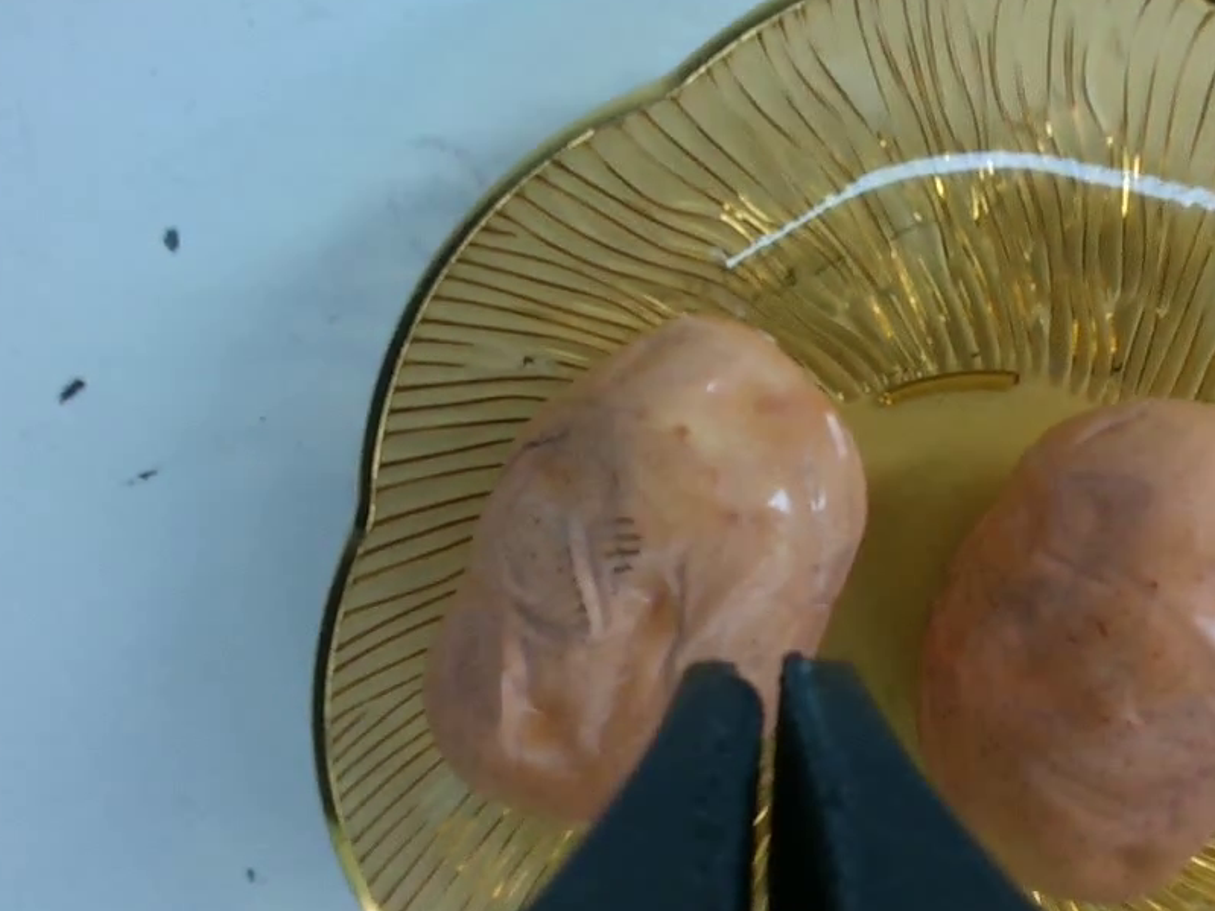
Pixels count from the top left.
1. Longest visible extent of the potatoes? I need it in cm. Just the number.
8.4
2. What width must the gripper clear to close on the potatoes? I need it in cm. Just the number.
5.6
3. i need the depth for the potatoes
I need it in cm. Just the number.
19.9
